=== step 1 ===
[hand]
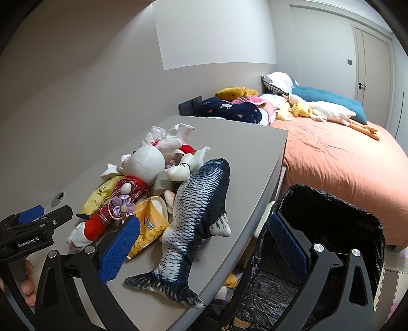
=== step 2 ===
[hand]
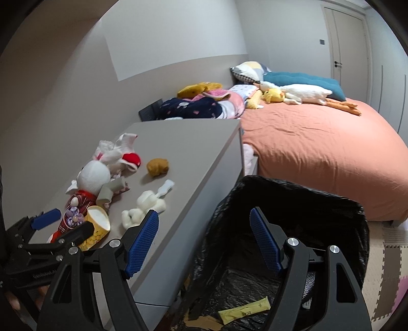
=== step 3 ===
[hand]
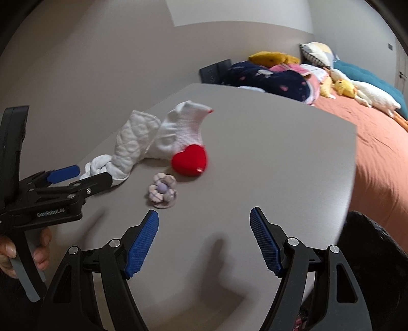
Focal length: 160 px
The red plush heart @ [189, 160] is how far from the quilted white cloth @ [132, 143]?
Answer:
3.4 inches
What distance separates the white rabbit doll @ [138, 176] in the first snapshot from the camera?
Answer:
10.1 inches
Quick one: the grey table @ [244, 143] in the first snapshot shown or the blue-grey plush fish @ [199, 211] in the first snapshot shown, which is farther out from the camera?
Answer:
The grey table
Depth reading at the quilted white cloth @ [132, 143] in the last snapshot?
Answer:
7.9 inches
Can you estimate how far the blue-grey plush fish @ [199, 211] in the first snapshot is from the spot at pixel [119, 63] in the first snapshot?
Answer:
21.5 inches
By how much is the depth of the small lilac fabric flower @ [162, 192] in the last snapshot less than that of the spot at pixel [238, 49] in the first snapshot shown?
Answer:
30.0 inches
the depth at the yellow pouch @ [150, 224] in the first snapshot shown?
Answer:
7.3 inches
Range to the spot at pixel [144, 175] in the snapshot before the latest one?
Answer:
12.7 inches
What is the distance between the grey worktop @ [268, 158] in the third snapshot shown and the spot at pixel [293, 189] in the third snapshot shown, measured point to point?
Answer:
2.1 inches
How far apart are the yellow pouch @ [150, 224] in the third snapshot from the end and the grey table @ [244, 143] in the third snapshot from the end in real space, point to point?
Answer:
12.0 inches
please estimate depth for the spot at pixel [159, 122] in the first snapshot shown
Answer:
24.7 inches
